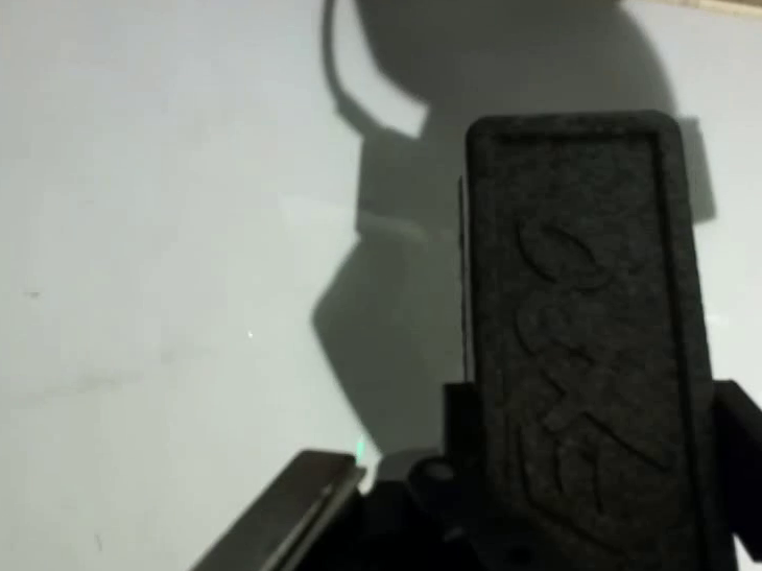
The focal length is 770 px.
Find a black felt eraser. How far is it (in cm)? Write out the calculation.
Pixel: (593, 340)
Opposite edges: (470, 370), (705, 342)
Size in the image = √((705 − 470)² + (370 − 342)²) = 237 px
Real size ≈ 4.7 cm
Depth = focal length × real size / size in the image = 770 × 4.7 / 237 = 15.3 cm
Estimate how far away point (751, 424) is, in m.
0.14
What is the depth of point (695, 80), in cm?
41.9
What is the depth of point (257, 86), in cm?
38.8
